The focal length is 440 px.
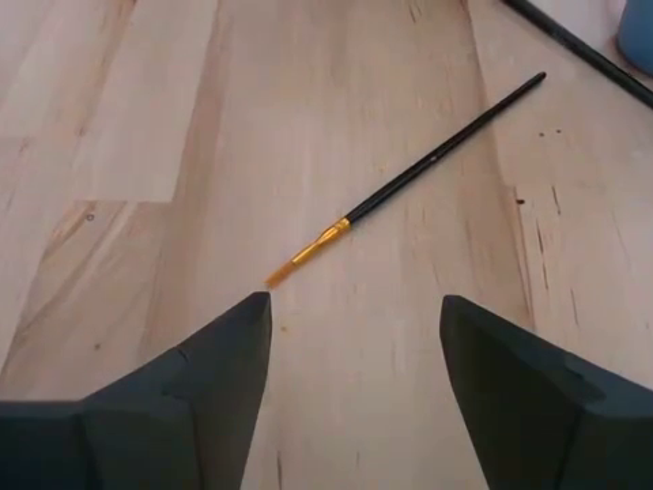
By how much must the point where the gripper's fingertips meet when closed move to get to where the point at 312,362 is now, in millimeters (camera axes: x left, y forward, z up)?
(14, 42, -21)

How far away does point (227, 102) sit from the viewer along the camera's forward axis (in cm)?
20.8

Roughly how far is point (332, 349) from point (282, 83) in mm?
132

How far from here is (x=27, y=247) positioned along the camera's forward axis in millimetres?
171

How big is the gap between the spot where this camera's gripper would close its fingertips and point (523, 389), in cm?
4.4

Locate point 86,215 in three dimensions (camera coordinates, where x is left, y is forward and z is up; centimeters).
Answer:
(9.8, 17.8, 1.2)

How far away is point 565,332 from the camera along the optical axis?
6.18 inches

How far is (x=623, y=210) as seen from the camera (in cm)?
18.2

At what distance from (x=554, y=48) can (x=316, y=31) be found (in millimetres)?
125

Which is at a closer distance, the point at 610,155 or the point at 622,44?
the point at 610,155

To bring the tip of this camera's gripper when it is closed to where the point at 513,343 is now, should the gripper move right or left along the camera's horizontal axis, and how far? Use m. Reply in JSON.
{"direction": "right", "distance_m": 0.024}

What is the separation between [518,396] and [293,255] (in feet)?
0.357

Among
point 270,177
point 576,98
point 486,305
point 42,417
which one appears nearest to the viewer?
point 42,417

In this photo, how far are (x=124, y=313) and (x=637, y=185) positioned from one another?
0.702 feet

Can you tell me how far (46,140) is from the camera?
19.6cm

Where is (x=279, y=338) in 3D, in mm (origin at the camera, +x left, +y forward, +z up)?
(17, 155, -33)

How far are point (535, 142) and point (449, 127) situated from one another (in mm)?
39

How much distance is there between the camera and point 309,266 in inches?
6.62

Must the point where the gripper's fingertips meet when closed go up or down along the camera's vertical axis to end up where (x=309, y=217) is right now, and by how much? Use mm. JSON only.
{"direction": "up", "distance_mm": 30}

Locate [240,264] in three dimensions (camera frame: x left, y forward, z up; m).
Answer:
(0.033, 0.168, -0.008)

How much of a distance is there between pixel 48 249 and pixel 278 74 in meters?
0.130

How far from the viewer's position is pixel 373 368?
150mm

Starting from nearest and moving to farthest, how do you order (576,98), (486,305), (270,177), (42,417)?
(42,417)
(486,305)
(270,177)
(576,98)

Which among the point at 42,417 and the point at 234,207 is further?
the point at 234,207

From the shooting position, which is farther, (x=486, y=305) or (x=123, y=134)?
(x=123, y=134)

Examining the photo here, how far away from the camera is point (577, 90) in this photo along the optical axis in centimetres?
21.5

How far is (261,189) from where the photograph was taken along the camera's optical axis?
185mm
